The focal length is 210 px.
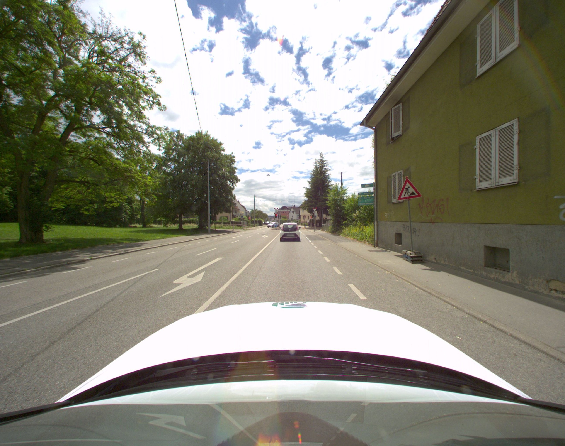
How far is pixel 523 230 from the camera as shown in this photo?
428cm

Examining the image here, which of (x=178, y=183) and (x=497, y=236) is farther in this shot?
(x=178, y=183)

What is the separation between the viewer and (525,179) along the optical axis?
4.22 metres

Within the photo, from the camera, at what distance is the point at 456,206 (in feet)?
19.7

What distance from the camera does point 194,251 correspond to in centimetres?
1148

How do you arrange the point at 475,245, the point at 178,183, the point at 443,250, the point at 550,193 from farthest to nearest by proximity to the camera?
1. the point at 178,183
2. the point at 443,250
3. the point at 475,245
4. the point at 550,193

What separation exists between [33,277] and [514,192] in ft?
42.4

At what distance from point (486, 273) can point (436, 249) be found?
1.81 meters

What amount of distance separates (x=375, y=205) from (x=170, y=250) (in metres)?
12.0

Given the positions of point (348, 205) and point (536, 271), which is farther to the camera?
point (348, 205)

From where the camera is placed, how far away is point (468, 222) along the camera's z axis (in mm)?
5583

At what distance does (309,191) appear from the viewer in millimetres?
56975

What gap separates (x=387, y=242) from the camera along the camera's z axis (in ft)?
34.1

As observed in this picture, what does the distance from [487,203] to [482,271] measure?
165 cm

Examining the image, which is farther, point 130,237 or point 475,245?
point 130,237

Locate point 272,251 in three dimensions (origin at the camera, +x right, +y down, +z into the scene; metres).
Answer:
(-0.69, 1.49, 10.63)

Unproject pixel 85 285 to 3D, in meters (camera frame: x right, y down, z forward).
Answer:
(-5.15, 1.62, 5.43)

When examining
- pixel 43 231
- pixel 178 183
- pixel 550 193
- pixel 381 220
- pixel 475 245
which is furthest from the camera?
pixel 178 183

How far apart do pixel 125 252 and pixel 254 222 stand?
2127 inches

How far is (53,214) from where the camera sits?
1267 centimetres

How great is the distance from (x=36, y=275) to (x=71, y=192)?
46.1 feet

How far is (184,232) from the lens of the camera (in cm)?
2716

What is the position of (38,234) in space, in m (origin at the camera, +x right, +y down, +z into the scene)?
(-14.99, 0.78, 12.79)
